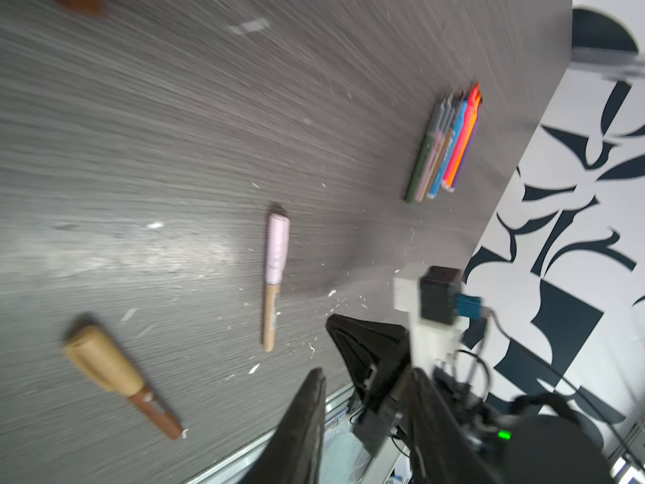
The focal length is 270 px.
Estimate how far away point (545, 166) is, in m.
0.671
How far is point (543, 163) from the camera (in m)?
0.674
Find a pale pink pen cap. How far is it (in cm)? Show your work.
Pixel: (278, 222)
Edge pixels: (275, 284), (279, 214)
Span in the image = √((279 - 275)² + (284 - 214)²) = 70 px
Actual span ≈ 5.9 cm
Distance from the camera = focal length × actual span / span in the image = 270 × 5.9 / 70 = 22.8 cm
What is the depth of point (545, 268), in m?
0.663
